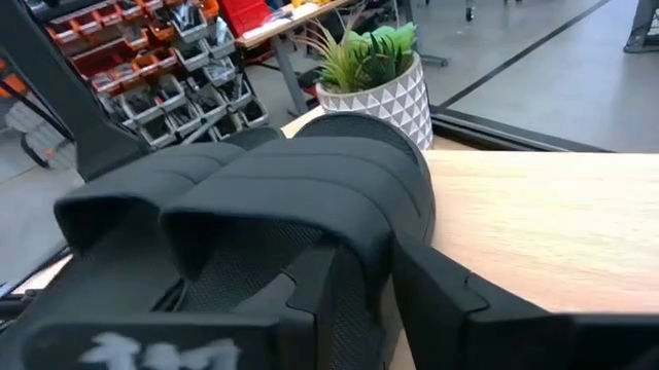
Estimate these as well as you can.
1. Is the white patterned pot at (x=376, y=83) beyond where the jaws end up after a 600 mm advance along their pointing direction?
No.
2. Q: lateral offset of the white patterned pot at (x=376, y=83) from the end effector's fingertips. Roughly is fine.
0.04 m right.
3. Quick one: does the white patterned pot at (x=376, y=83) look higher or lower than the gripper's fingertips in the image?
Higher.
